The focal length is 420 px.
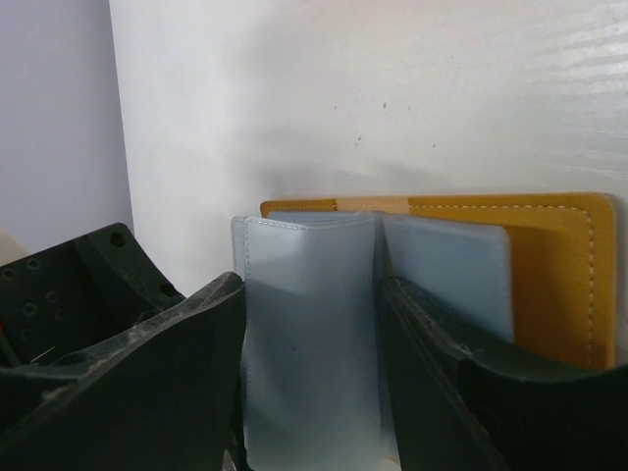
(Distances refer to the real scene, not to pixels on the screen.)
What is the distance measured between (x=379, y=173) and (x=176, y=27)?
241mm

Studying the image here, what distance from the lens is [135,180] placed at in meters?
0.519

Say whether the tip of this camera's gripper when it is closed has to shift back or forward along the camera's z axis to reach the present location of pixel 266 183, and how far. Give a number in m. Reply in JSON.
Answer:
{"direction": "forward", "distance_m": 0.079}

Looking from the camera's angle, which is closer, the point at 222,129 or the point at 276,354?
the point at 276,354

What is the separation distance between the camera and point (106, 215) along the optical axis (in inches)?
22.67

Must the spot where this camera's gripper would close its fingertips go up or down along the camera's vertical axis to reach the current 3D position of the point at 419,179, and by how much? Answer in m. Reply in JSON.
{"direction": "up", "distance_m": 0.036}

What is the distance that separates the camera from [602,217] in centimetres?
9.1

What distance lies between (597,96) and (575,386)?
7.7cm

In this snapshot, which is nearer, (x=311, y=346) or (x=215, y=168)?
(x=311, y=346)

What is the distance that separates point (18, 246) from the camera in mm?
179

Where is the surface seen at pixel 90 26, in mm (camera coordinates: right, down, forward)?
(-276, -259, 519)

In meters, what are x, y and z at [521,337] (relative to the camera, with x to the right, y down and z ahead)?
(0.055, 0.027, 0.110)

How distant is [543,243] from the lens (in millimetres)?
102

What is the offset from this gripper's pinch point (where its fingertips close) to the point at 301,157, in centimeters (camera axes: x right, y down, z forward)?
(-0.5, -5.4, 4.7)

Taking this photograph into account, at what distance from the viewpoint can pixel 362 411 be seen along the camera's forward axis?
0.456 feet

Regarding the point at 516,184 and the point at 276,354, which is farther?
the point at 276,354

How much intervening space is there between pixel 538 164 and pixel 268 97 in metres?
0.145

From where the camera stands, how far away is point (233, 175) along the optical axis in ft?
0.867

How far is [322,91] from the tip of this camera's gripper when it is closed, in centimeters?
8.2

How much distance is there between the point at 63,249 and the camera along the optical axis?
181 millimetres

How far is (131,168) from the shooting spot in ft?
1.719

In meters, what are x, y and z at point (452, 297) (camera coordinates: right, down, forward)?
(0.039, 0.017, 0.117)

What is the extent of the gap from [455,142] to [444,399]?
0.076 metres

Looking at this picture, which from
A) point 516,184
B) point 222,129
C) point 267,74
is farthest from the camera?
point 222,129

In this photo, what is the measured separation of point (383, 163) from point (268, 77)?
93 millimetres

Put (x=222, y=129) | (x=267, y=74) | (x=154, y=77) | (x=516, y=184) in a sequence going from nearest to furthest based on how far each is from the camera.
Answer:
(x=516, y=184), (x=267, y=74), (x=222, y=129), (x=154, y=77)

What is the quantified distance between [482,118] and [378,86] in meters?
0.045
